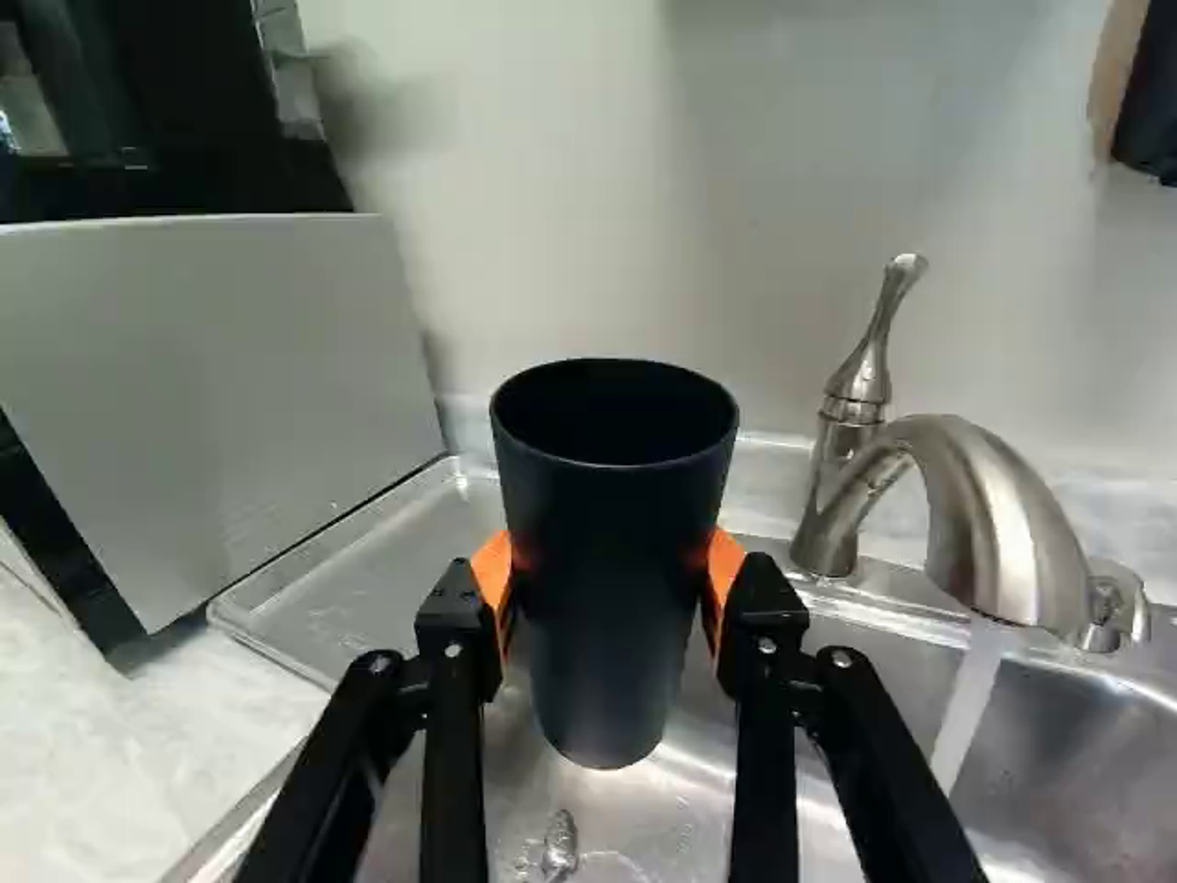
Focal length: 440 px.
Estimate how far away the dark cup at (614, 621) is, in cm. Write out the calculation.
Physical size ≈ 16.9 cm
Opposite edges: (614, 359), (614, 768)
Apparent size = 768 − 359 = 409 px
Distance = focal length × physical size / apparent size = 440 × 16.9 / 409 = 18.2 cm
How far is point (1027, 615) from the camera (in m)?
0.148
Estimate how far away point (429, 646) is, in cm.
12.0
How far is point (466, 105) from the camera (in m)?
0.456
